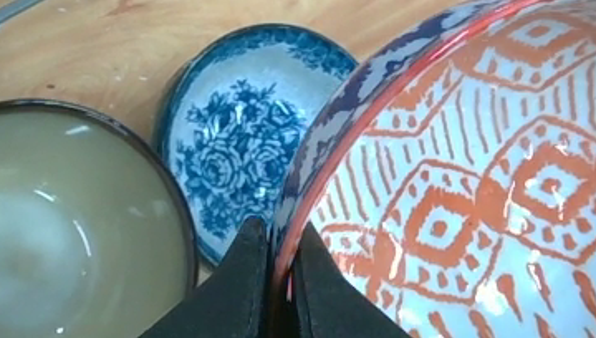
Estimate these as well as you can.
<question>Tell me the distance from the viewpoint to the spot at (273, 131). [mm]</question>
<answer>About 367 millimetres</answer>
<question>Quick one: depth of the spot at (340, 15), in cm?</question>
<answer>About 46.8 centimetres</answer>
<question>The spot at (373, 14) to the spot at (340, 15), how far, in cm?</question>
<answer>About 2.9 centimetres</answer>
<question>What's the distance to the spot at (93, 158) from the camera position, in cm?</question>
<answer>About 26.3 centimetres</answer>
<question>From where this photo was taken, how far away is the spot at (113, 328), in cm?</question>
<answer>About 26.7 centimetres</answer>
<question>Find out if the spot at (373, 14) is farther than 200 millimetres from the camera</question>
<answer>Yes</answer>
